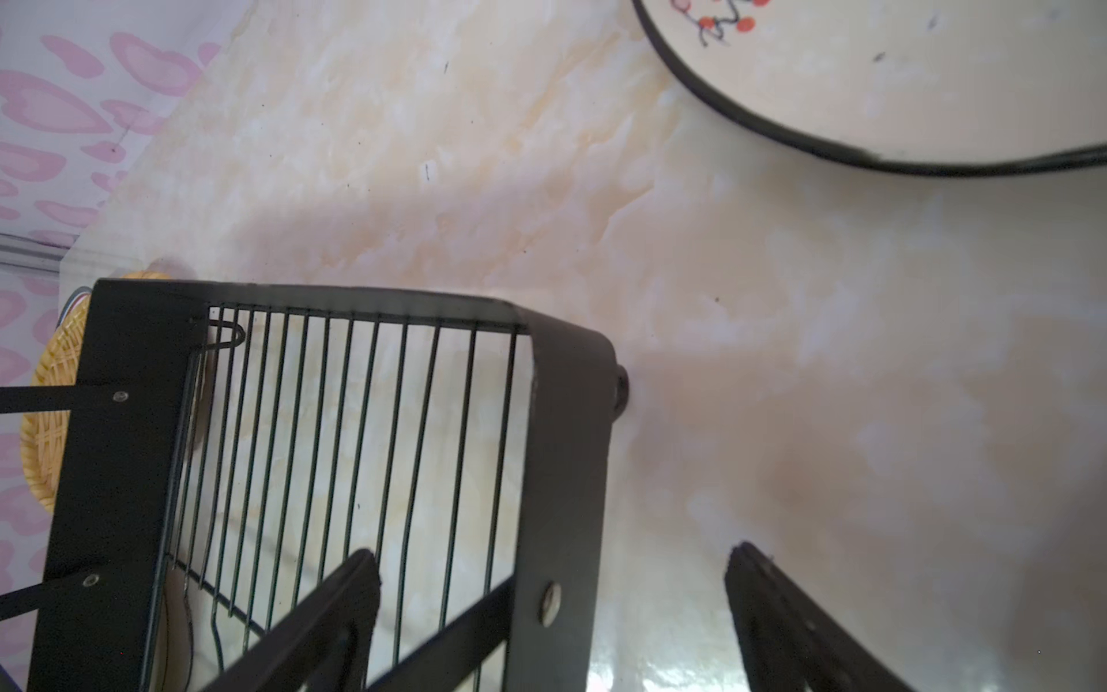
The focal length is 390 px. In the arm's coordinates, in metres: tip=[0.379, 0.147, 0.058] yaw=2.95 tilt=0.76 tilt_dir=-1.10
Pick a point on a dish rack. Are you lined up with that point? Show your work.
Dish rack: at (366, 436)
Spot straight below the gripper: (614, 515)
Offset right in the picture ≈ -0.130 m
Offset up in the picture ≈ 0.020 m
Picture right, in the arm's axes = (cos(yaw), sin(yaw)) = (cos(2.95), sin(2.95)) = (-0.982, 0.190)
Picture up, in the arm's axes = (-sin(yaw), cos(yaw)) = (-0.190, -0.982)
Move = offset right * picture right + offset up * picture up = -0.130 * (-0.982, 0.190) + 0.020 * (-0.190, -0.982) = (0.124, -0.044) m
Goal = tip + move = (0.379, 0.147) + (0.124, -0.044) = (0.503, 0.103) m
Distance to move = sqrt(0.124^2 + (-0.044)^2) = 0.132 m
Lined up (within 0.02 m)? 0.132 >= 0.02, so no
